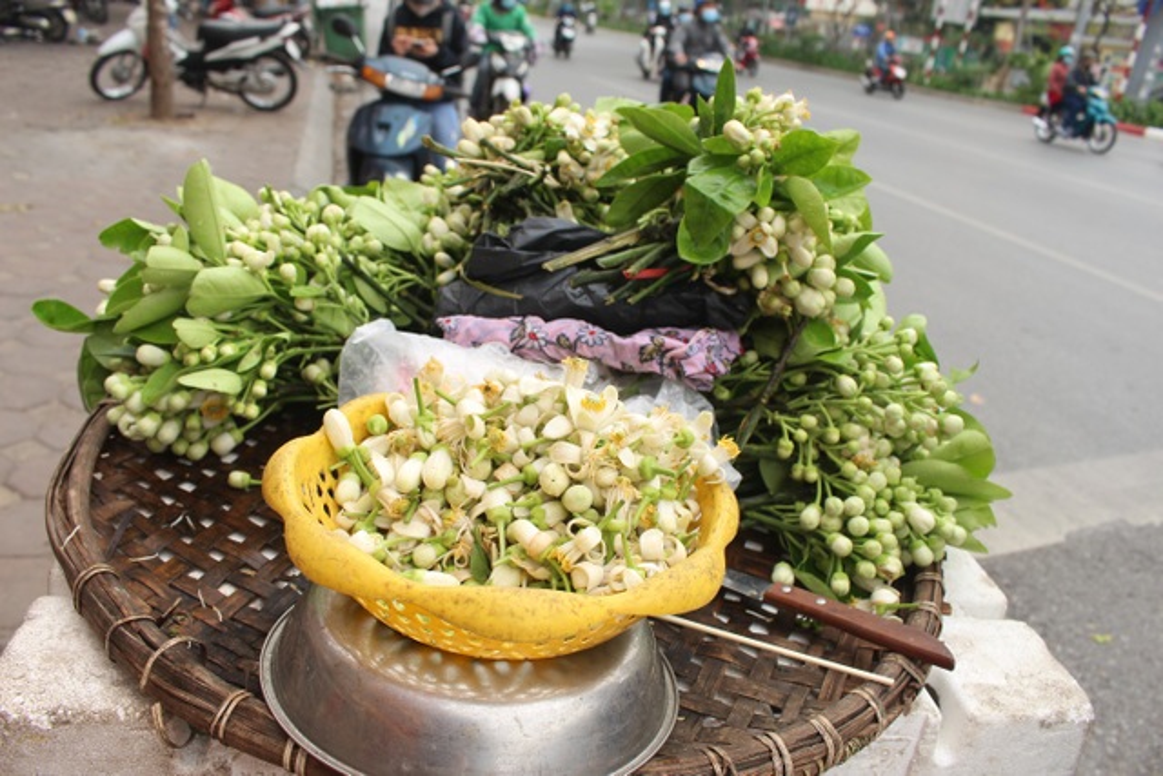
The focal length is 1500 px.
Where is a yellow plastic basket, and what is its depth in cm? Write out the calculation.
Pixel: (477, 606)
Edges: (288, 533), (705, 602)
Apparent span = √((705 − 288)² + (602 − 533)²) = 423 px
Physical span ≈ 22.1 cm
Distance = focal length × physical span ÷ apparent span = 1500 × 22.1 ÷ 423 = 78.4 cm
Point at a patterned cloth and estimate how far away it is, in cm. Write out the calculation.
Pixel: (604, 344)
Edges: (437, 322), (735, 358)
Apparent span = √((735 − 437)² + (358 − 322)²) = 300 px
Physical span ≈ 20.8 cm
Distance = focal length × physical span ÷ apparent span = 1500 × 20.8 ÷ 300 = 104.0 cm
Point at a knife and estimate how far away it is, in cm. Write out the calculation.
Pixel: (844, 618)
Edges: (725, 577), (954, 660)
Apparent span = √((954 − 725)² + (660 − 577)²) = 244 px
Physical span ≈ 15.0 cm
Distance = focal length × physical span ÷ apparent span = 1500 × 15.0 ÷ 244 = 92.2 cm
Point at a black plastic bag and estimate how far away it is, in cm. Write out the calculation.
Pixel: (571, 298)
Edges: (466, 269), (745, 317)
Apparent span = √((745 − 466)² + (317 − 269)²) = 283 px
Physical span ≈ 20.3 cm
Distance = focal length × physical span ÷ apparent span = 1500 × 20.3 ÷ 283 = 107.6 cm
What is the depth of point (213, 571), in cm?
95.9
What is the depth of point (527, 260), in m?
1.074
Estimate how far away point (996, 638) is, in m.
1.049
